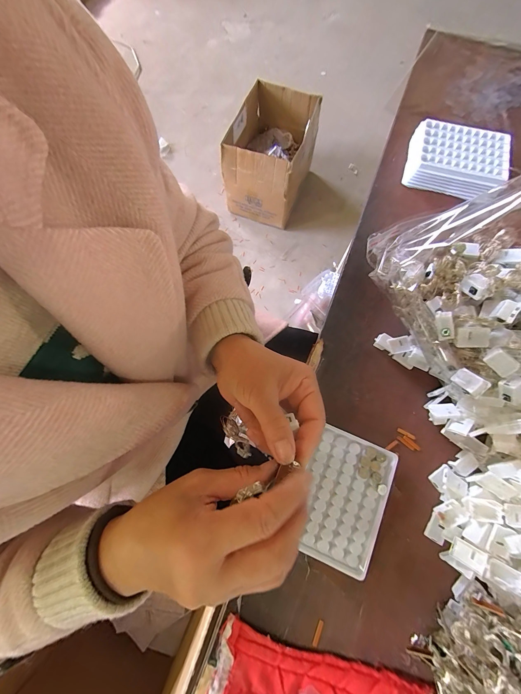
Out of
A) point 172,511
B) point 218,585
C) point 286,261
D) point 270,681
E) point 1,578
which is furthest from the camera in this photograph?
point 286,261

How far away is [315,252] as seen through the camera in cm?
122.6

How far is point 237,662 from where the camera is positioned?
0.266 m

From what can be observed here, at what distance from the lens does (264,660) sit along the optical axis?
0.265 metres

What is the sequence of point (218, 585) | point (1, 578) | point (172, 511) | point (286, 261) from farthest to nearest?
point (286, 261), point (1, 578), point (172, 511), point (218, 585)

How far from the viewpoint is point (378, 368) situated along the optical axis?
351 mm

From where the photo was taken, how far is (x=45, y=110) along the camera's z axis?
0.162 meters

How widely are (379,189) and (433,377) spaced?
0.967ft

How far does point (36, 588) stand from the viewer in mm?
198

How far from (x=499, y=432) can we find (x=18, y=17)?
462 mm

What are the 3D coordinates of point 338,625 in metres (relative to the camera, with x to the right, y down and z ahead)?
(0.079, 0.282, 0.279)

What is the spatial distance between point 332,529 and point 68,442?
0.266 m

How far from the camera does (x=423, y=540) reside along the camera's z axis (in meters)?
0.301

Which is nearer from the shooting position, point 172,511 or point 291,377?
point 172,511

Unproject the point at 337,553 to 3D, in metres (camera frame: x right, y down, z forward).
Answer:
(0.080, 0.216, 0.289)

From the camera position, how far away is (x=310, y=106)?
106.4 cm

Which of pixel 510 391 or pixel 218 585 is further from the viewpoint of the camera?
pixel 510 391

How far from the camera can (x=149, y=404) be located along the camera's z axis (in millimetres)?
233

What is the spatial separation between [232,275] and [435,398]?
27.6cm

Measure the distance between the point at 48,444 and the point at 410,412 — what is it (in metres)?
0.353

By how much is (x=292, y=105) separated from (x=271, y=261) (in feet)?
2.000

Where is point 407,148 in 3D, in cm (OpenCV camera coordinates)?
(23.1, -31.1, 43.4)
